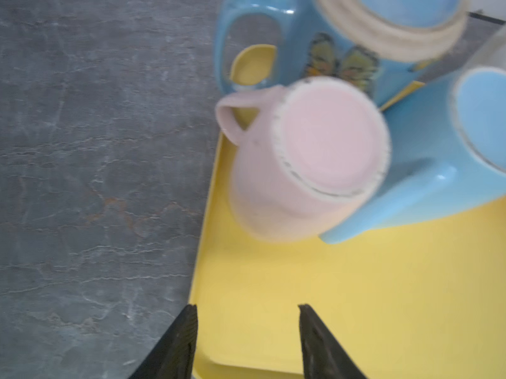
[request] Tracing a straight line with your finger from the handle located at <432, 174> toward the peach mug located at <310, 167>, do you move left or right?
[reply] left
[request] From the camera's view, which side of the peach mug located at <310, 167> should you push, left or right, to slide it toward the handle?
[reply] left
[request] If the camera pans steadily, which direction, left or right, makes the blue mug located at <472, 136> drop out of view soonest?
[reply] left
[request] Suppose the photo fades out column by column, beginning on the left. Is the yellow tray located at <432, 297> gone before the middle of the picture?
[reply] no
